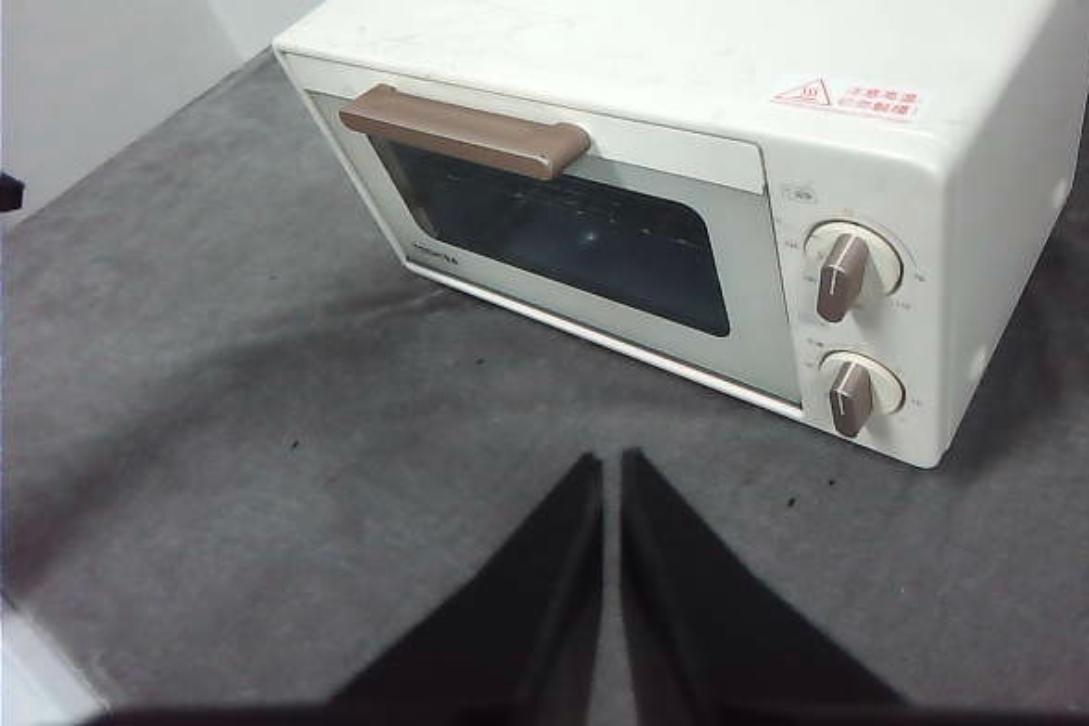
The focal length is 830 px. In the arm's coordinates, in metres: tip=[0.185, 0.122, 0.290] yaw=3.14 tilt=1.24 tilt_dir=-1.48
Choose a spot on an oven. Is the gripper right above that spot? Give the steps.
Oven: at (741, 136)
Going straight down, the gripper lands: below the image
Offset right in the image ≈ 0.031 m
Offset up in the image ≈ 0.182 m
Image right, in the arm's axes = (cos(yaw), sin(yaw)) = (cos(3.14), sin(3.14)) = (-1.000, 0.002)
Image up, in the arm's axes = (-sin(yaw), cos(yaw)) = (-0.002, -1.000)
Move = offset right × image right + offset up × image up = 0.031 × (-1.000, 0.002) + 0.182 × (-0.002, -1.000) = (-0.031, -0.182) m
Target = tip + move = (0.185, 0.122) + (-0.031, -0.182) = (0.154, -0.060) m
Distance to move = √((-0.031)² + (-0.182)²) = 0.185 m
Lined up (within 0.02 m)? 0.185 ≥ 0.02, so no
